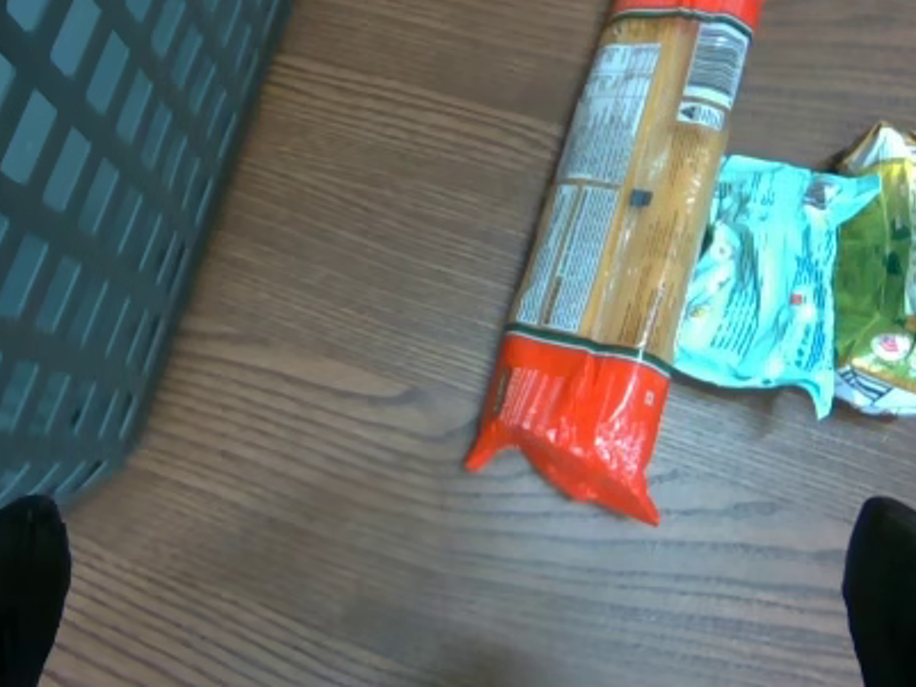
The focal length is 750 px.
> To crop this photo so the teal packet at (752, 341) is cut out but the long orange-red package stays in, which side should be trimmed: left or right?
right
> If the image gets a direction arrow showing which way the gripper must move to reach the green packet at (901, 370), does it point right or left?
right
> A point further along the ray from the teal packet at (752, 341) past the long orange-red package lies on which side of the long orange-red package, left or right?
left
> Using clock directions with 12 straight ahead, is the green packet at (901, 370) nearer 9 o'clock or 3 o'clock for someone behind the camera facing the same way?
3 o'clock
